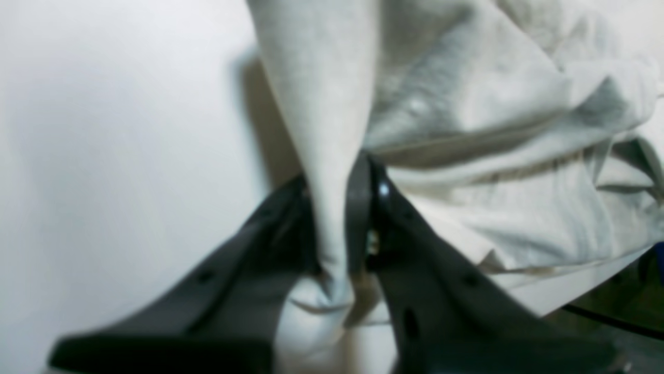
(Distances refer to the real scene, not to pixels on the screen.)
How far do you reckon pixel (x=190, y=121) is from pixel (x=57, y=168)? No need to be exact. Roughly 0.04 meters in a straight line.
How far back from the lens is pixel (x=57, y=168)? No need to be exact. The camera is 0.08 meters from pixel (x=57, y=168).
More than 0.04 meters between the camera and the table at (x=104, y=129)? True or false? True
What's the range from the camera to pixel (x=202, y=144)? No need to be exact. Pixel (x=202, y=144) sits about 0.09 meters away.
Less than 0.07 meters between the lens and pixel (x=236, y=174)? True or false? False
What's the camera's distance to pixel (x=21, y=65)? No need to be exact. The camera is 0.07 meters from pixel (x=21, y=65).
